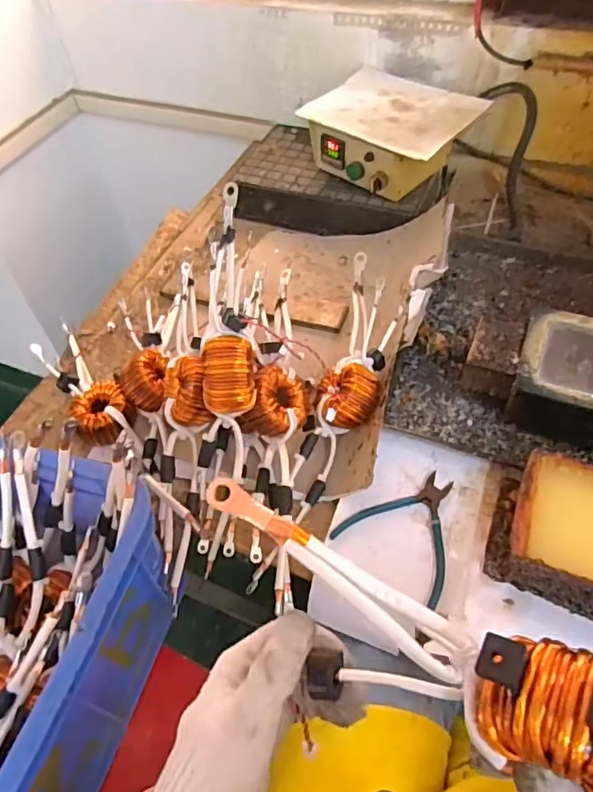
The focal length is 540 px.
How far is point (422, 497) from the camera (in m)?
0.594
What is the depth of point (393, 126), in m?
0.872
